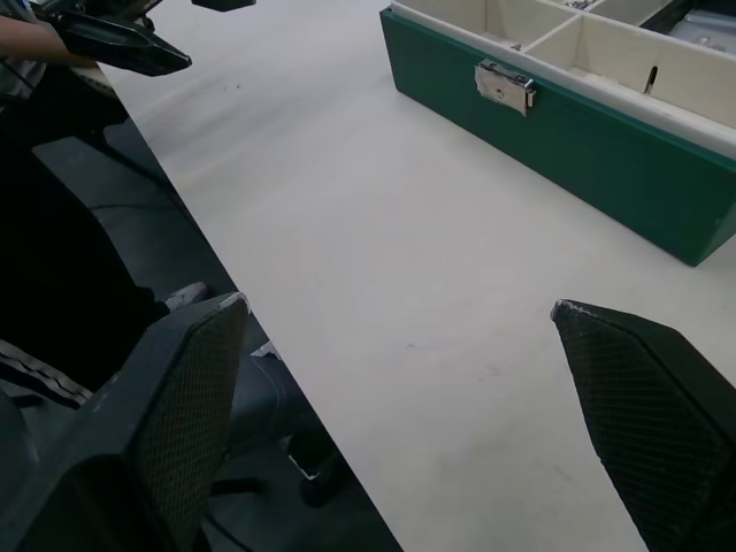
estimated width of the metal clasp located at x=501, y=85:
0.016 m
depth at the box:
0.187 m
